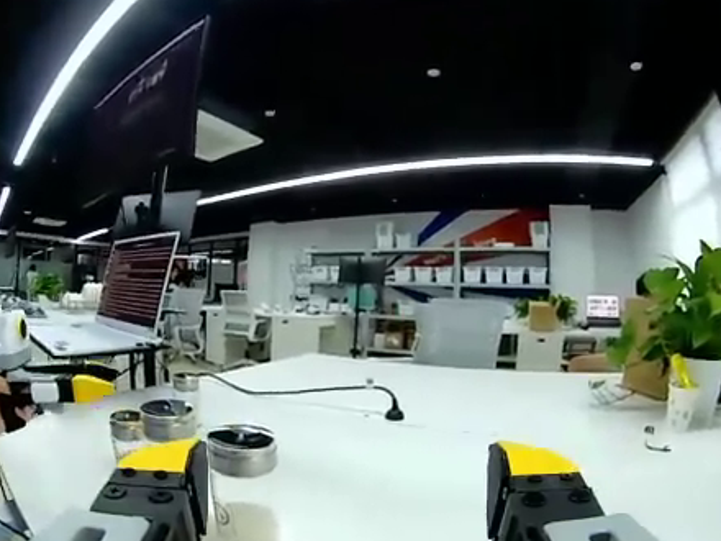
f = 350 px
Input: Where along the depth axis is the white table @ (369, 487), counting from the camera?
Output: 0.36 m
Input: In terms of distance to the camera, which is greater: the surface at (284, 177) or the surface at (405, 200)?
Output: The surface at (405, 200)
Input: Where along the depth axis is the surface at (328, 523), counting from the camera?
Output: 0.28 m
Input: I'm trying to figure out if the surface at (341, 269) or the surface at (190, 125) is closer to the camera. Which?
Output: The surface at (190, 125)
Input: What's the camera's distance to the surface at (343, 161)?
Output: 4.14 m
